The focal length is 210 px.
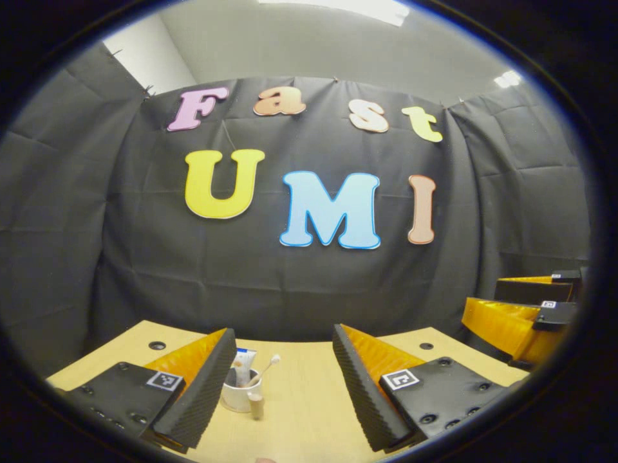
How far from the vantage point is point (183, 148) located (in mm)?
739

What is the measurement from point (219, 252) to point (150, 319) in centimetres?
53.3

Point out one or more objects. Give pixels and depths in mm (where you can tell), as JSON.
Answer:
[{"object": "pale wooden desktop", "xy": [305, 399]}, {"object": "white-headed toothbrush", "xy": [276, 359]}, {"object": "small round white cup", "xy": [240, 393]}, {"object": "white toothpaste tube", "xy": [242, 364], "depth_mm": 308}]

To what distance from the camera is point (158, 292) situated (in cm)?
67.9

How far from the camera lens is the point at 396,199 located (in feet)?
2.763

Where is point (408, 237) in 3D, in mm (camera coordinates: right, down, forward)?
(422, 26, 800)

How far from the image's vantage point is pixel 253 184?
77.3cm

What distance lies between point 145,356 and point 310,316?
0.643 m

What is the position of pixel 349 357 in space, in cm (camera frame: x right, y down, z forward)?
(2.7, 8.3, 9.8)

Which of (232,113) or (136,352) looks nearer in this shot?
(136,352)

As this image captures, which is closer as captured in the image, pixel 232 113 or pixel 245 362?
pixel 245 362

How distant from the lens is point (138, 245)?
67.6 cm

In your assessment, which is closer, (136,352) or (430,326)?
(136,352)

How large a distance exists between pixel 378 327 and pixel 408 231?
49.6cm

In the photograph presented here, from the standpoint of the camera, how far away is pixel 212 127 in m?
0.764

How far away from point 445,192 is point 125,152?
159.5cm

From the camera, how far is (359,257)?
0.820m

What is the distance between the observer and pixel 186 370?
2.70 inches
